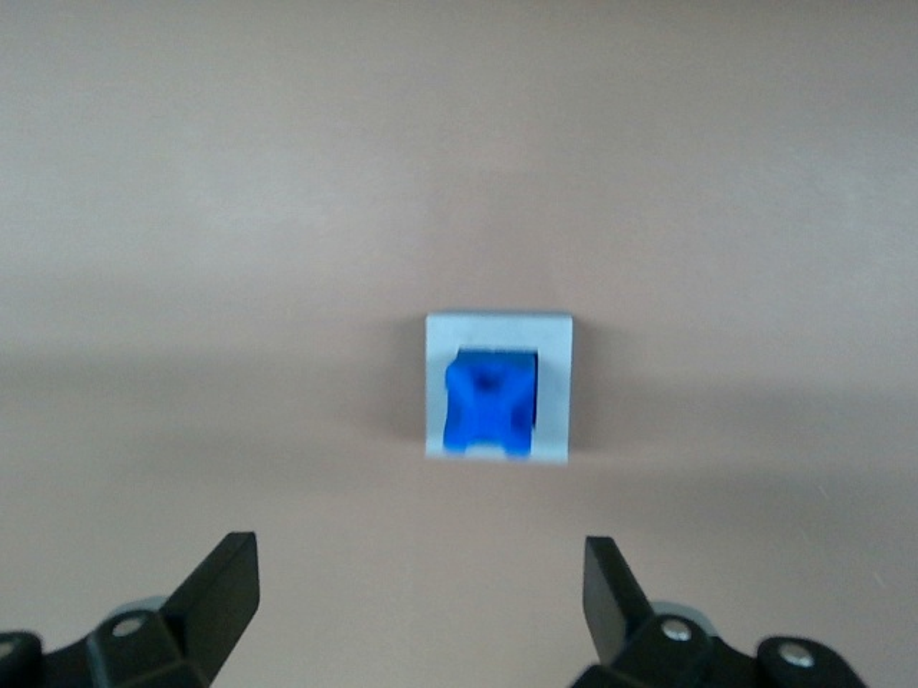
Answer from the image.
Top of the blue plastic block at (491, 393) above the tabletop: 8.4 centimeters
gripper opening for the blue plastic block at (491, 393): 5.4 centimeters
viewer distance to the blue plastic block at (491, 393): 34.2 centimeters
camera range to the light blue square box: 34.4 centimeters
